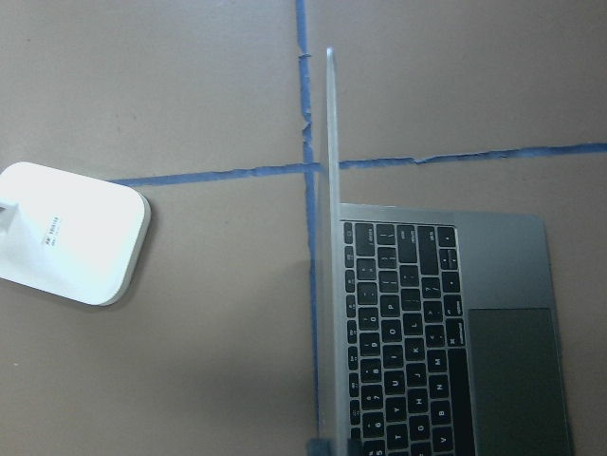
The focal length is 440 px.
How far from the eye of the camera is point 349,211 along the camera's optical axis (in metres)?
0.399

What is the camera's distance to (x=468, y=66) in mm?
445

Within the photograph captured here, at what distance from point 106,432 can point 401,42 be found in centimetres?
48.2

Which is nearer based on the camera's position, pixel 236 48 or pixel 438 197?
pixel 438 197

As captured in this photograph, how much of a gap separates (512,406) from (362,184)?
231 millimetres

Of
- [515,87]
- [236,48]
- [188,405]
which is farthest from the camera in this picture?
[236,48]

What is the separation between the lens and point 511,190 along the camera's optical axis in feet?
1.349

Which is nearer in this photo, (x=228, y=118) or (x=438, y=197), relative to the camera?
(x=438, y=197)

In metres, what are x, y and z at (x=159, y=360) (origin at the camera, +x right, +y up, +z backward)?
(-0.137, -0.123, -0.419)

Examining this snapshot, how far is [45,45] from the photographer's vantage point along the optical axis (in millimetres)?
518

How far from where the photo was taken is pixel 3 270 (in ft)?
1.454

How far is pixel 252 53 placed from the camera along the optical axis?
480 millimetres

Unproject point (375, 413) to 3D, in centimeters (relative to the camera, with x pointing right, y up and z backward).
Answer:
(5.7, -14.6, -35.2)

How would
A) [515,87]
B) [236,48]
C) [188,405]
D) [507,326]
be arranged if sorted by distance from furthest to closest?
[236,48], [515,87], [188,405], [507,326]

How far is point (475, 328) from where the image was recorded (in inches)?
14.88

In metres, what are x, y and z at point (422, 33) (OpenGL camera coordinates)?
(0.124, 0.205, -0.460)

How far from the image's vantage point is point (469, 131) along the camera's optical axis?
430mm

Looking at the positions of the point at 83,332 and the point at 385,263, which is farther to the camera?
the point at 83,332

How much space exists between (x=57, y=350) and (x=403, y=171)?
0.382 m

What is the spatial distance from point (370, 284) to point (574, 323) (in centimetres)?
18.0

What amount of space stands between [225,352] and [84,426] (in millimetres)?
151

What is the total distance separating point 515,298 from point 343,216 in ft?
0.544

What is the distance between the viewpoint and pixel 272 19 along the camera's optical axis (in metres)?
0.486
